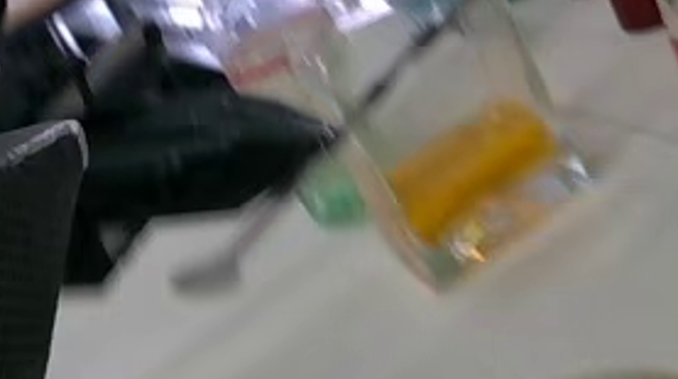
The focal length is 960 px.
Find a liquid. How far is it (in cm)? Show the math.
Pixel: (505, 145)
Opposite edges: (404, 215), (537, 116)
Apparent size = √((537 - 404)² + (215 - 116)²) = 166 px
Real size ≈ 7.2 cm
Depth = focal length · real size / apparent size = 960 · 7.2 / 166 = 41.6 cm
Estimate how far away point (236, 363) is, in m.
0.442
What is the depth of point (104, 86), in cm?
26.1
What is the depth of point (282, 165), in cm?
22.9
